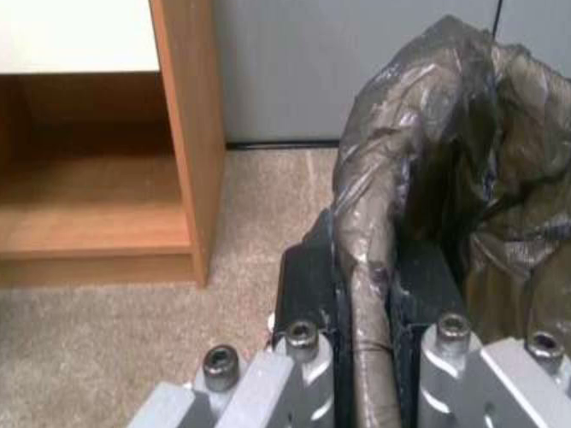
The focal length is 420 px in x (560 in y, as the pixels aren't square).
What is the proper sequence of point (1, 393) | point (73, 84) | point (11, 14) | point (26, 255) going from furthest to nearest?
point (73, 84)
point (26, 255)
point (1, 393)
point (11, 14)

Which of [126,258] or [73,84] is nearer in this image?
[126,258]

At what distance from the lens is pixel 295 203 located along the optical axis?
2.694 ft

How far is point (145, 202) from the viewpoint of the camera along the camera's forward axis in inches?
28.43

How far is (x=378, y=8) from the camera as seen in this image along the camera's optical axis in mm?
785

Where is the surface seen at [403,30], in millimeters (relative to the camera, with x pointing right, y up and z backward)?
(227, 266, -806)

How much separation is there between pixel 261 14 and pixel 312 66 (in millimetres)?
126

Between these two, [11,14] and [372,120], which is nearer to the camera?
[372,120]

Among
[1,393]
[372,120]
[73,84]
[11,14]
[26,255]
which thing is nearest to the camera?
[372,120]

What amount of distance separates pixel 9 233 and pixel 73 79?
0.892 feet

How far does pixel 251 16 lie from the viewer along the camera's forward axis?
798mm

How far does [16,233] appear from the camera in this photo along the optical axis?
0.676 meters

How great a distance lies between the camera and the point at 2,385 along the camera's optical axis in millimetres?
574

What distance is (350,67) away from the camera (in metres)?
0.849

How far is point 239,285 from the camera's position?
0.684 metres

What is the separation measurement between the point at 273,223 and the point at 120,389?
331 millimetres

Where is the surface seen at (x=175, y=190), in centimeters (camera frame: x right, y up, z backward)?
(-18.7, 2.9, -74.1)

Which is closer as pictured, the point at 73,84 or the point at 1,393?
the point at 1,393

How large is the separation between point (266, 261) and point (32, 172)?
0.429 metres

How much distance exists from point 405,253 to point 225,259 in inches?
24.22

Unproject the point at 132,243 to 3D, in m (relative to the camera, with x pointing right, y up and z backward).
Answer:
(-0.232, -0.034, -0.660)

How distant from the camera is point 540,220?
19.9 centimetres

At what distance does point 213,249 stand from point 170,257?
8.6 centimetres
